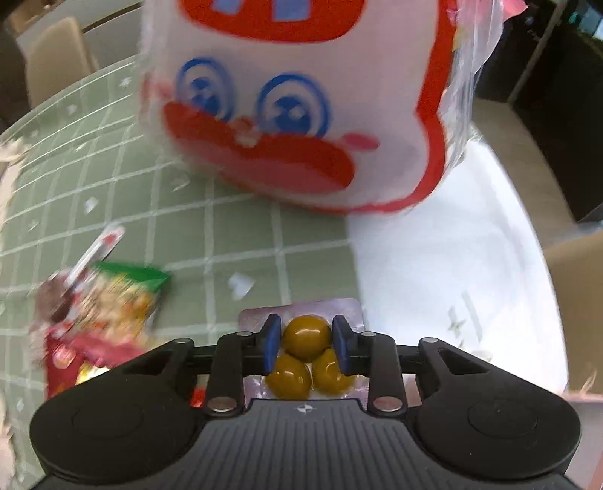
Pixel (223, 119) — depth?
0.139 m

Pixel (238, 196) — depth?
0.208 m

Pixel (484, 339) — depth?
0.166 m

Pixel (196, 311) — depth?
0.176 m

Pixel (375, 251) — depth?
0.191 m

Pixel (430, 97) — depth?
0.106 m

